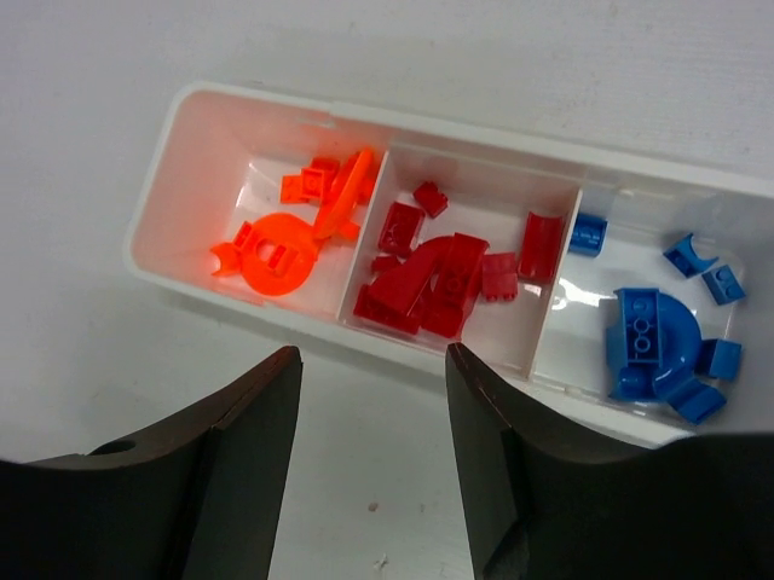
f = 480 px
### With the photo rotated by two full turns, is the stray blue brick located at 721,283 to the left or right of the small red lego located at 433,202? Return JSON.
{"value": "right"}

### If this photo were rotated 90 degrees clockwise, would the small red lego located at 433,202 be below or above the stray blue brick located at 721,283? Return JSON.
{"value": "above"}

